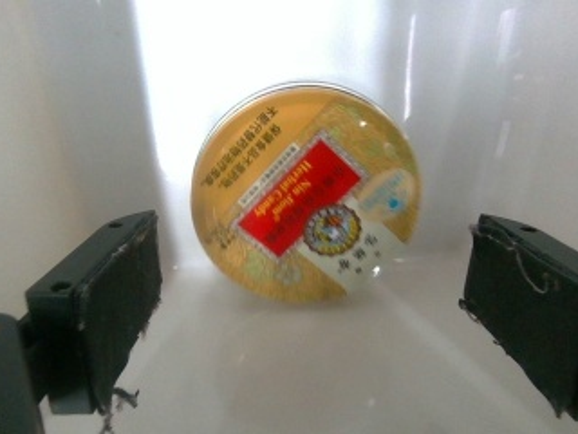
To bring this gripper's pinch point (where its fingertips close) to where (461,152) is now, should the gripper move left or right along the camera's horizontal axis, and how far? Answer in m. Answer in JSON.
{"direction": "right", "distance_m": 0.060}

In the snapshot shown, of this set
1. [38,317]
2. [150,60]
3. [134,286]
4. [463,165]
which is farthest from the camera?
[463,165]

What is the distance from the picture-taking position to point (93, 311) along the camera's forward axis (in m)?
0.065

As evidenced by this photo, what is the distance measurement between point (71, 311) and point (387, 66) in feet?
0.396

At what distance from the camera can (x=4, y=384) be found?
0.050 meters

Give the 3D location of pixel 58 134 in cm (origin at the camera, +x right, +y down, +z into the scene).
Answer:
(-8.2, -2.9, 13.6)

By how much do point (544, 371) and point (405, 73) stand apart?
0.100 metres

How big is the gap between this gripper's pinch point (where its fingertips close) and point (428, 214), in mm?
71

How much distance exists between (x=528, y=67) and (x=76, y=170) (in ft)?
0.541

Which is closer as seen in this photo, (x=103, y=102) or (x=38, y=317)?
(x=38, y=317)

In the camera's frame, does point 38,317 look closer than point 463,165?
Yes

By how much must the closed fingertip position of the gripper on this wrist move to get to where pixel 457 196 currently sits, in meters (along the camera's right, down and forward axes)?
(0.062, -0.015, 0.045)

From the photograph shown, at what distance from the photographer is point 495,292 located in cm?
9.0

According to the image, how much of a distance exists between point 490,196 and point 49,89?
0.550ft

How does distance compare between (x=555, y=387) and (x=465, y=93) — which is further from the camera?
(x=465, y=93)

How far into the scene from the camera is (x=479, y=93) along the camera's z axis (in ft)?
0.461

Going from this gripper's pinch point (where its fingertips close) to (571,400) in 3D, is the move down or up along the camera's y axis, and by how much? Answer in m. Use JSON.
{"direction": "down", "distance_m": 0.026}

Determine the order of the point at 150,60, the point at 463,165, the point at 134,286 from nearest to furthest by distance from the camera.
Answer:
the point at 134,286
the point at 150,60
the point at 463,165

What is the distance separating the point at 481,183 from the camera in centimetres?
15.6

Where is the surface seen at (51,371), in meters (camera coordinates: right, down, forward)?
(-0.040, 0.026, 0.064)

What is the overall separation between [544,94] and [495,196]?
0.040 metres

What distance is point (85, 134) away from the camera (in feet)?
0.450

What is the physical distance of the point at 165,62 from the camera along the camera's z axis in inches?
5.10

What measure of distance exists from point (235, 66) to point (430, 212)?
9.4 cm

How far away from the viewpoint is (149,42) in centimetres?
12.6

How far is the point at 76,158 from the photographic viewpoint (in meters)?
0.140

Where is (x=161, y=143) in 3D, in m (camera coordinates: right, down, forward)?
(-0.046, -0.027, 0.141)
